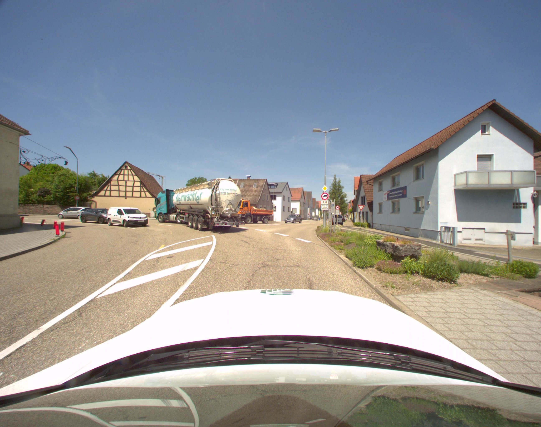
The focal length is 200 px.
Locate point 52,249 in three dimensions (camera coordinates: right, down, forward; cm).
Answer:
(-915, 150, 834)

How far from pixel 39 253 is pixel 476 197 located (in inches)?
908

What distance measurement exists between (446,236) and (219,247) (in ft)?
47.6

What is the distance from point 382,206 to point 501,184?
11679 mm

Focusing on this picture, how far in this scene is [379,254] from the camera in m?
5.95

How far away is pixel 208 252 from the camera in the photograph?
7.67 meters

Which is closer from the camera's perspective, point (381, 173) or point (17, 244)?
point (17, 244)

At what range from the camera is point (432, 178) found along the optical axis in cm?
1431

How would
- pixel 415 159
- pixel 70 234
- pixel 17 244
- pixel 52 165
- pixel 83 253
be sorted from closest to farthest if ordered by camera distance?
pixel 83 253 → pixel 17 244 → pixel 70 234 → pixel 415 159 → pixel 52 165

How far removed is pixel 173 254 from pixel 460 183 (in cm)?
1709

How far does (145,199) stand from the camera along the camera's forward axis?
3235 cm

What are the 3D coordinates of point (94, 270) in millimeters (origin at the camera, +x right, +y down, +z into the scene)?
(-4733, 1525, 5336)

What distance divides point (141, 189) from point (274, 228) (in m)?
25.7

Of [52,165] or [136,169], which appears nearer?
[136,169]

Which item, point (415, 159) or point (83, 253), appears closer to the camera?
point (83, 253)

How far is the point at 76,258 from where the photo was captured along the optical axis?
267 inches

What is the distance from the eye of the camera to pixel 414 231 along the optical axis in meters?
16.7

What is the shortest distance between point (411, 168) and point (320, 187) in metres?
8.15

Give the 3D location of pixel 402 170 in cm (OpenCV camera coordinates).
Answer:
(1182, -384, 1861)

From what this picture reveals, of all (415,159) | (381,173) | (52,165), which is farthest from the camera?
(52,165)

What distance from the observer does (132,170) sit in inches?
1251

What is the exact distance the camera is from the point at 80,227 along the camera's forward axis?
17587mm

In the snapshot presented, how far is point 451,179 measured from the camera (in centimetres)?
1356
